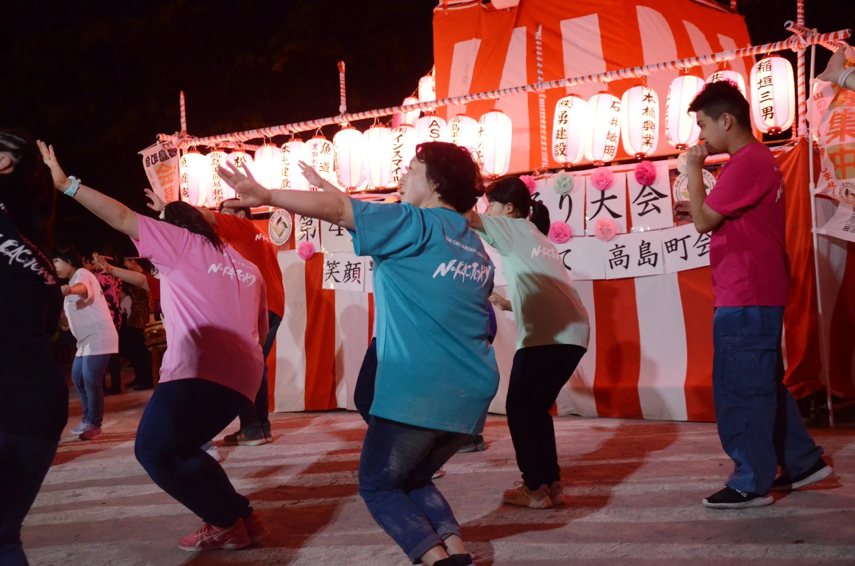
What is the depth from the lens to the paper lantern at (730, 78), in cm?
640.6
